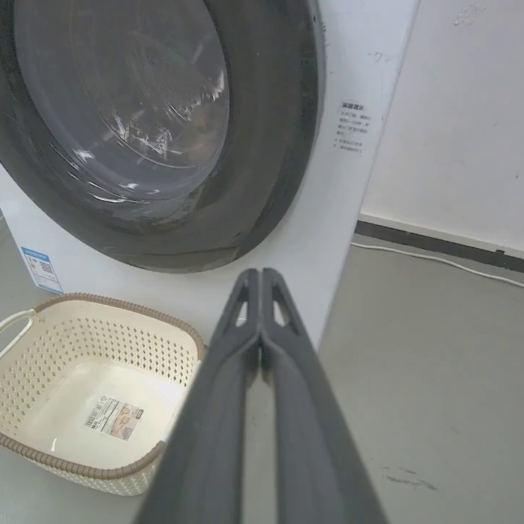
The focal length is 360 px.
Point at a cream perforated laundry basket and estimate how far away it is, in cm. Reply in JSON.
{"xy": [73, 399], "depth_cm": 60.1}
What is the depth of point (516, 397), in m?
0.651
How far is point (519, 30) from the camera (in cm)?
64.7
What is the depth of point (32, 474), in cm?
51.5
